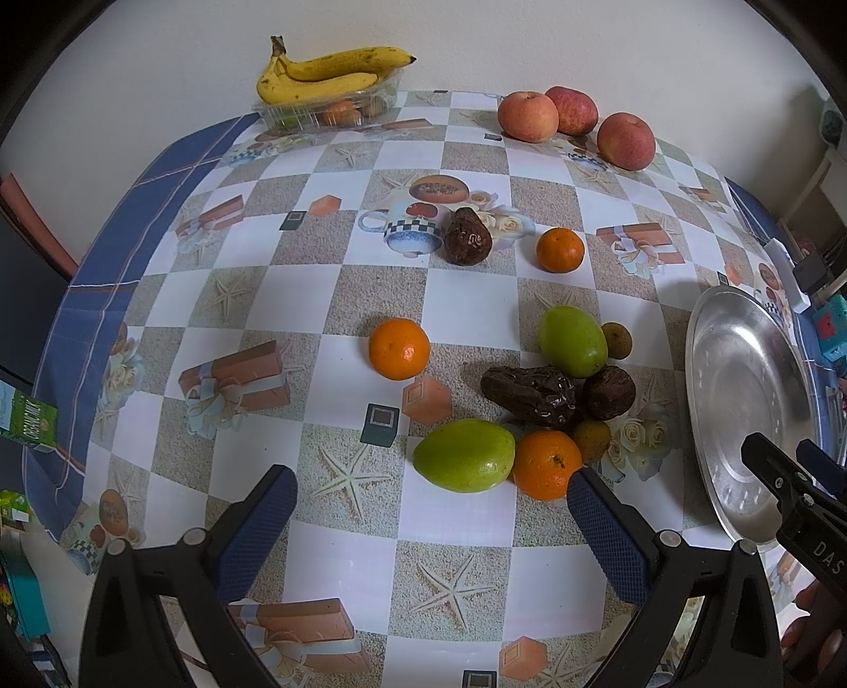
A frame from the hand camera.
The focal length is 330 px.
Which of the lone tangerine at (398, 349) or the glossy tangerine at (548, 464) would a wiper moving downward from the image's top border reach sooner?

The lone tangerine.

Counting items across the picture from one side, which side, right or left, should you count from for the lone tangerine at (398, 349) to be counted before the wrinkled dark date?

Left.

If a scanner bar swept this photo starting at its right side, which would it pass over later, the glossy tangerine at (548, 464) or the lone tangerine at (398, 349)?

The lone tangerine.

